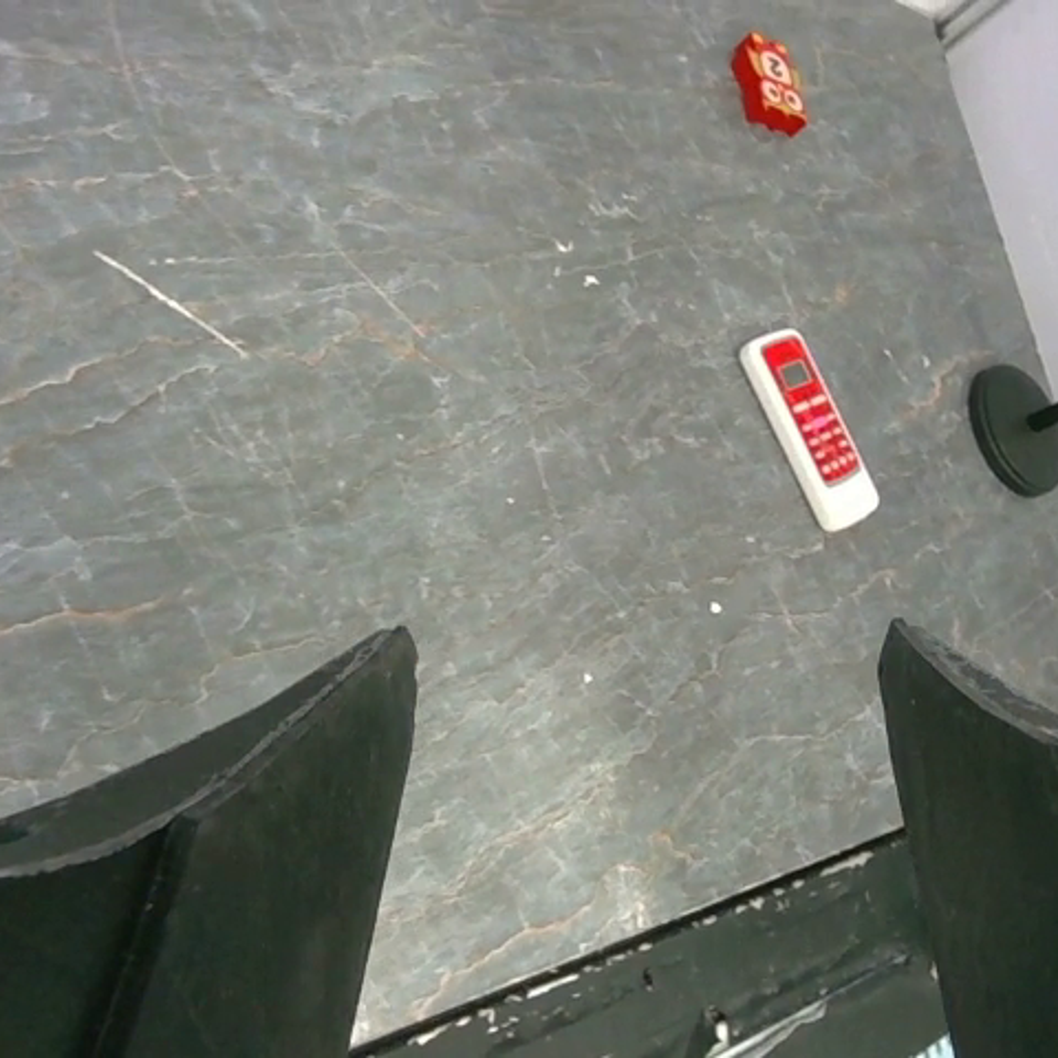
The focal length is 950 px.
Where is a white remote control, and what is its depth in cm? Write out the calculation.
Position in the image: (774, 358)
Edge pixels: (765, 335), (854, 522)
Span in pixels = √((854 − 765)² + (522 − 335)²) = 207 px
Actual span ≈ 13.4 cm
Depth = focal length × actual span / span in pixels = 950 × 13.4 / 207 = 61.5 cm
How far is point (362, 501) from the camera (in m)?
0.43
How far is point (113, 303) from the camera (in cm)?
38.9
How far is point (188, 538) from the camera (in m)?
0.38
